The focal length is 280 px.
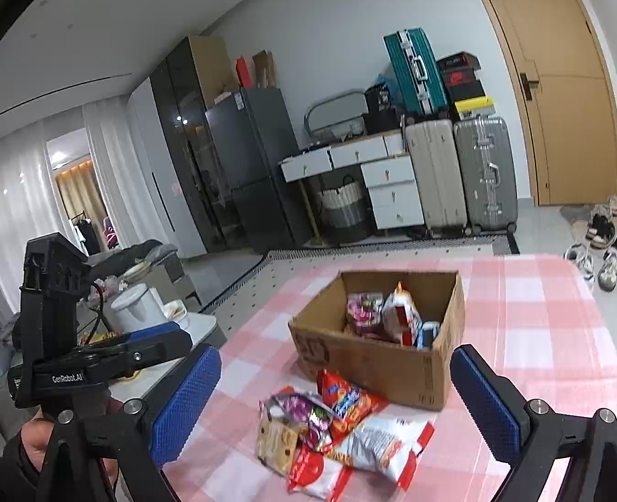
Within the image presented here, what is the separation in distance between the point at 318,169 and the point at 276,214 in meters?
0.57

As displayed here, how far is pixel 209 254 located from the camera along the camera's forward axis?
3271mm

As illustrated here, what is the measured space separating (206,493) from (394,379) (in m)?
0.29

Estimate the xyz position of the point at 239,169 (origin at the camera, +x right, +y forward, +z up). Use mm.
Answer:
(-614, 2354, 718)

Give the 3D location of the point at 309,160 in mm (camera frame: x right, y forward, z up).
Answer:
(-2, 2061, 685)

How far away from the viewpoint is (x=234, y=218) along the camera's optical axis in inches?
107.88

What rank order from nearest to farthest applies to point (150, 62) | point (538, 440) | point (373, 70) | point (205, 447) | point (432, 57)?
point (538, 440), point (205, 447), point (432, 57), point (373, 70), point (150, 62)

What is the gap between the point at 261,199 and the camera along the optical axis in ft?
7.86

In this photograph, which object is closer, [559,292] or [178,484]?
[178,484]

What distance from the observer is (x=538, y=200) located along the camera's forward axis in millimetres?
1727

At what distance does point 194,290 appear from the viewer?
6.616 ft

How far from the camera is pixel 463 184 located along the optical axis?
1.64 metres

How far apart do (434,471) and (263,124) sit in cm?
240.2

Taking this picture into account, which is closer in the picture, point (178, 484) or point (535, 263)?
point (178, 484)

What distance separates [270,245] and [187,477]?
7.710 feet

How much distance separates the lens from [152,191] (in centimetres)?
307.2

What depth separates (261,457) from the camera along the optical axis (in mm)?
280

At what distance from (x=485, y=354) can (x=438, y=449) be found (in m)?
0.16

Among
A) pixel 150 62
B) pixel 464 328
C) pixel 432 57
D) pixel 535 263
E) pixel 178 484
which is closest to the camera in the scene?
pixel 178 484

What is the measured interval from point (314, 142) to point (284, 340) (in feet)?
7.18

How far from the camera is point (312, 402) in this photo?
0.29 metres

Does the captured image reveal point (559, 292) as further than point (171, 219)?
No

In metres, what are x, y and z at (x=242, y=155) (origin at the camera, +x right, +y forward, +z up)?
(-0.572, 2.269, 0.816)
